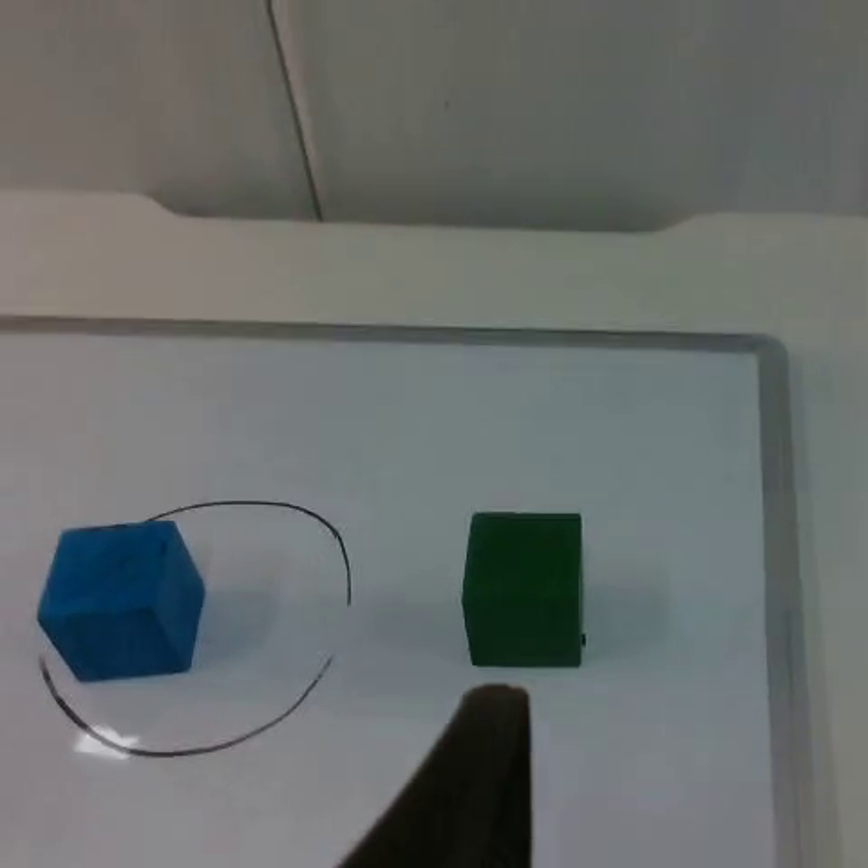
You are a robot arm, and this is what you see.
Side to side, the width of the blue cube at pixel (122, 597) is about 7.4 centimetres.
A gripper closing on the green cube at pixel (525, 556) needs an opening of about 4.8 centimetres.
The distance separating the green cube at pixel (525, 556) and the blue cube at pixel (122, 597) is roughly 16.5 centimetres.
